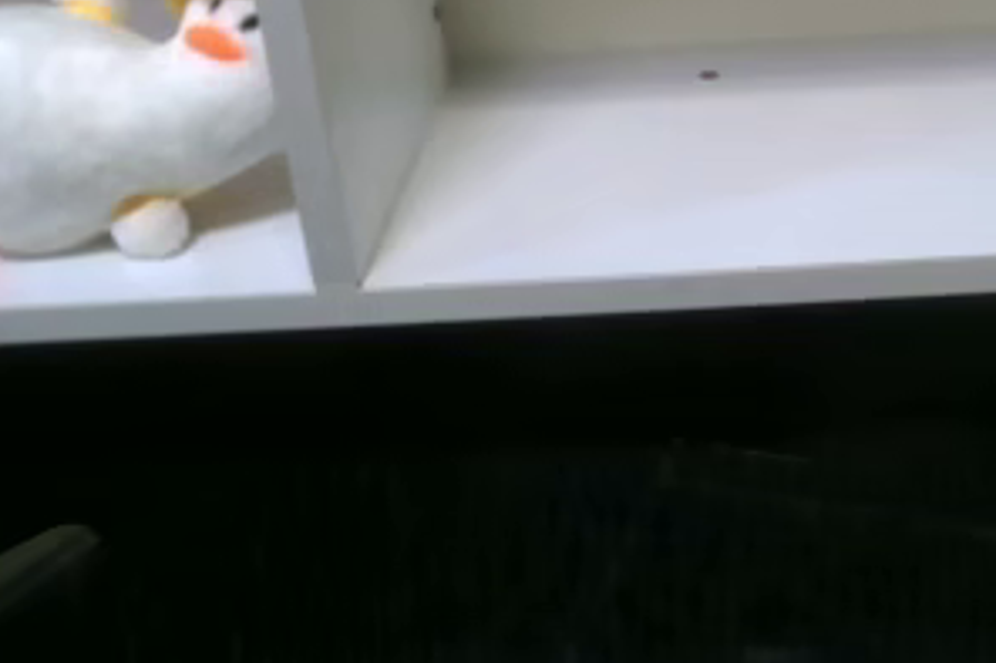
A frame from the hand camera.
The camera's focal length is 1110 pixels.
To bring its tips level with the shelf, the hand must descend nine centimetres.
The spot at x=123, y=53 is six centimetres above the shelf.
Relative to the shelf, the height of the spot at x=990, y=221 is zero centimetres.
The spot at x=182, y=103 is five centimetres above the shelf.
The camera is seventeen centimetres above the shelf.
